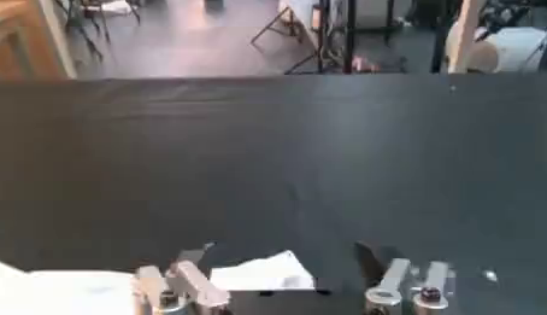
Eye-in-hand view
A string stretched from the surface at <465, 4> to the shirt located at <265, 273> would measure 1.578 m.
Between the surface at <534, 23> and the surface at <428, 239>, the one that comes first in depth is the surface at <428, 239>.
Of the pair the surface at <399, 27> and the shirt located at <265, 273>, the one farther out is the surface at <399, 27>.
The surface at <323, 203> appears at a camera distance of 0.291 m.
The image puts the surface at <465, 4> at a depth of 1.477 m.
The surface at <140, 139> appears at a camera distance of 0.380 m.
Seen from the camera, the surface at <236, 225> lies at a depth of 0.275 m.
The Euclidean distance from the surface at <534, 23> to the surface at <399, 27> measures 1.116 m.
